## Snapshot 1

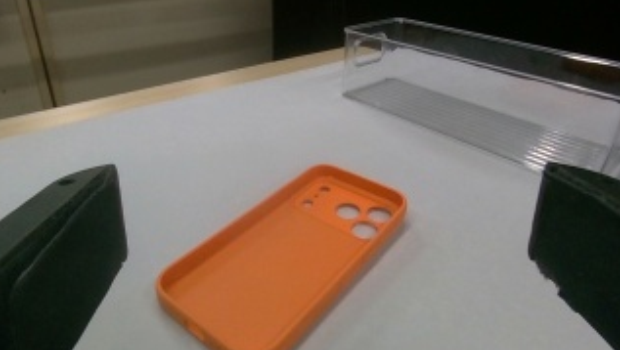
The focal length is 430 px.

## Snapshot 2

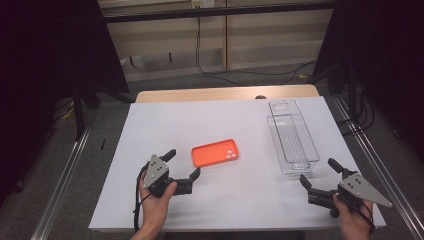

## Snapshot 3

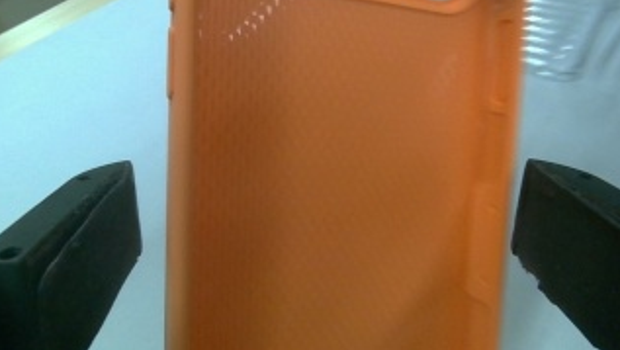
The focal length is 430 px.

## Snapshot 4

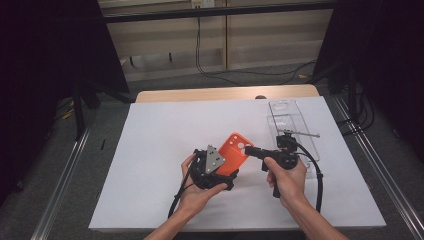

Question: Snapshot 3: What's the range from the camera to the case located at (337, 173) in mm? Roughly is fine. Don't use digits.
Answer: ninety-one millimetres

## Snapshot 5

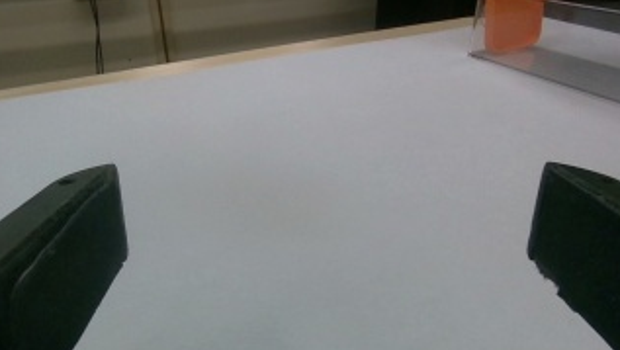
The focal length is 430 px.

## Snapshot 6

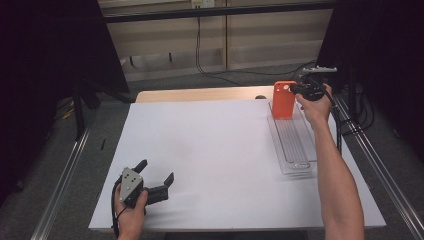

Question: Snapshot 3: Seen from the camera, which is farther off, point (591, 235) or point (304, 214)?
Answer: point (304, 214)

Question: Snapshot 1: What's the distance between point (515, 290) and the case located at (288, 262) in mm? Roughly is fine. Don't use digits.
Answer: one hundred twenty-four millimetres

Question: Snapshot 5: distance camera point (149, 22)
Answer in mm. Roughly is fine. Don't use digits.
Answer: one thousand three hundred ninety-two millimetres

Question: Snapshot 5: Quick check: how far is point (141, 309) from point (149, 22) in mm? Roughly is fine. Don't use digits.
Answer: one thousand four hundred nineteen millimetres

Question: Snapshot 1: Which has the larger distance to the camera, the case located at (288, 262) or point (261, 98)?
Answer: point (261, 98)

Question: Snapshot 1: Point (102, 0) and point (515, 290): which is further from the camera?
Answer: point (102, 0)

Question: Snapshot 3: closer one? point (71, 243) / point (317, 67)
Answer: point (71, 243)

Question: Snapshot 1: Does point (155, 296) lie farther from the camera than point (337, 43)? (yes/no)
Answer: no

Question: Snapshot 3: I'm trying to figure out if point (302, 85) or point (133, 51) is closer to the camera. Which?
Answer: point (302, 85)

